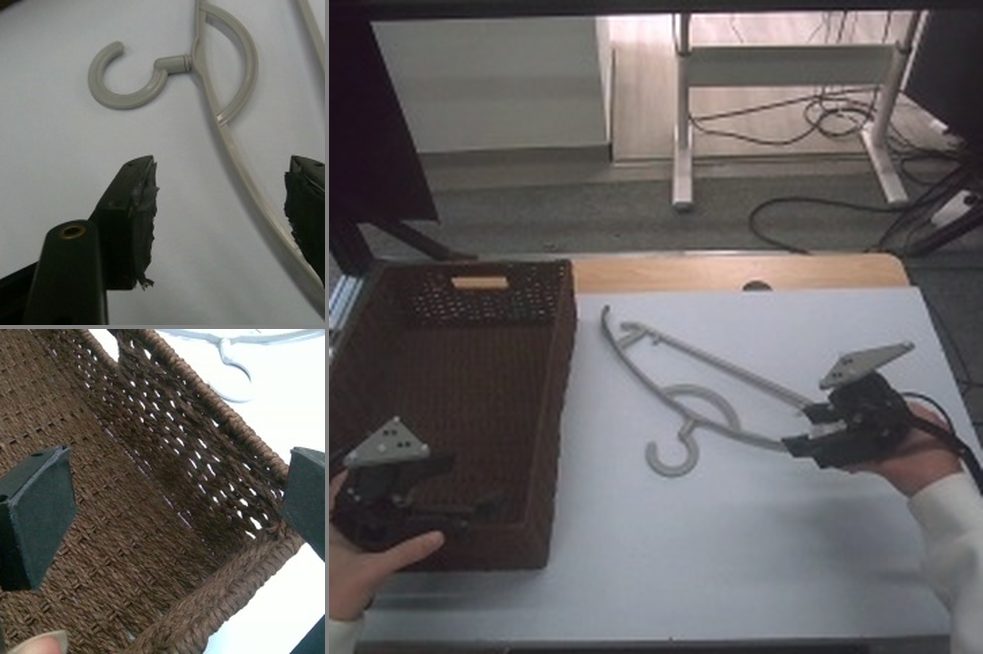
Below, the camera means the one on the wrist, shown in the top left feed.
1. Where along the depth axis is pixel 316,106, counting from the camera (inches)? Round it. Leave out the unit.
8
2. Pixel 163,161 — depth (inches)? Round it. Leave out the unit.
8
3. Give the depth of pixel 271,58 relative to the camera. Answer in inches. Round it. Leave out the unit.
9
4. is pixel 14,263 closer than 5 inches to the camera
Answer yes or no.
No
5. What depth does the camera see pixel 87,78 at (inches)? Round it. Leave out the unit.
10
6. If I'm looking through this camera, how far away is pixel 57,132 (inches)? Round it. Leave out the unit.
9
